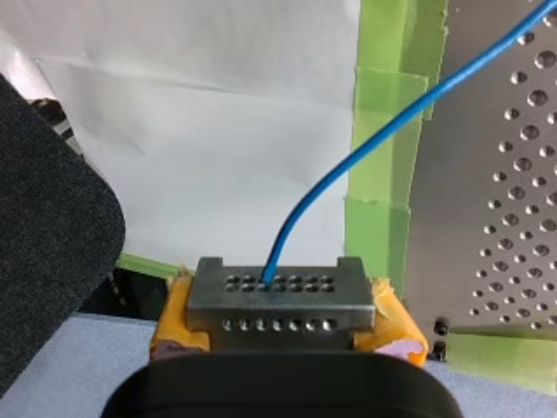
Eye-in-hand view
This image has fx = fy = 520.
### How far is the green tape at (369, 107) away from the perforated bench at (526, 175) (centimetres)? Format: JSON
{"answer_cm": 9.3}

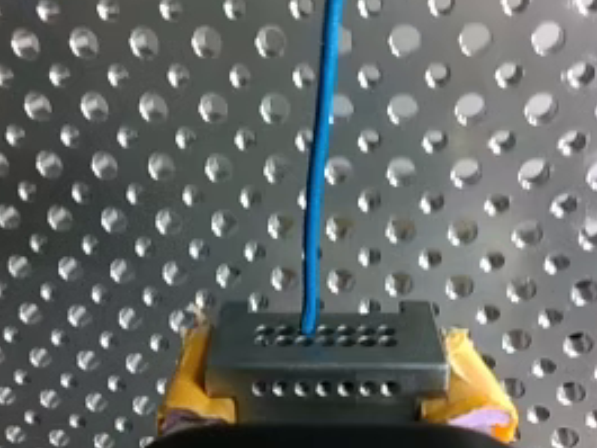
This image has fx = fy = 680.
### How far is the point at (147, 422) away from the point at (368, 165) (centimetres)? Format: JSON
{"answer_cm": 14.1}

